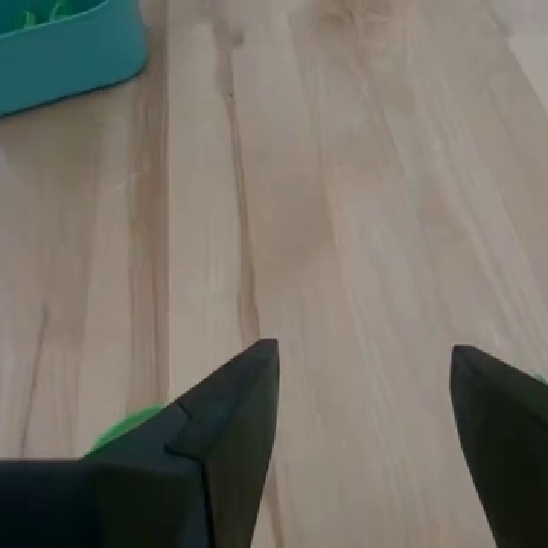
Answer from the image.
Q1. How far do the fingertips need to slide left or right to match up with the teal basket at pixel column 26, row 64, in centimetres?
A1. That's 20.4 centimetres left.

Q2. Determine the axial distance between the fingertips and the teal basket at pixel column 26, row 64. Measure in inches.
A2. I'd say 9.8 inches.

